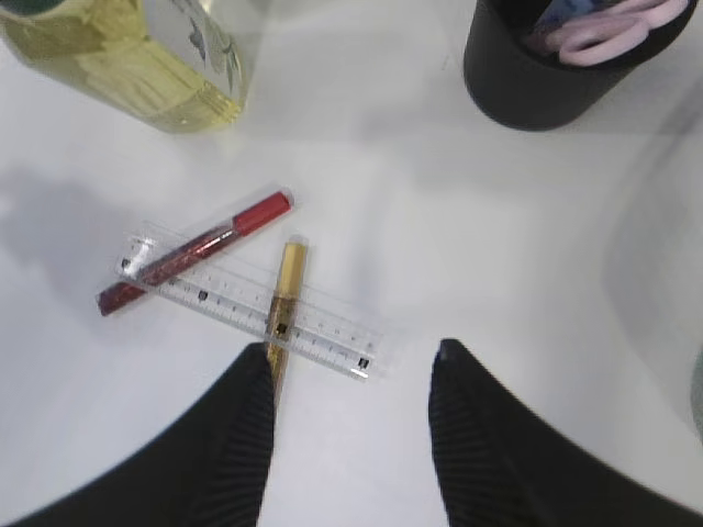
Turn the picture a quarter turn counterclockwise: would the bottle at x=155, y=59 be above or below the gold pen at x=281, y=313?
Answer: below
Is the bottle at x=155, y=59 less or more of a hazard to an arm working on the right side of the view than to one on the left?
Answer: less
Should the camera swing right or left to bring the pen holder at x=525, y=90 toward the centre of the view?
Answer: right
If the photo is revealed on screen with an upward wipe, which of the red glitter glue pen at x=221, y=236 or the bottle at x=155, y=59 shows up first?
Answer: the red glitter glue pen
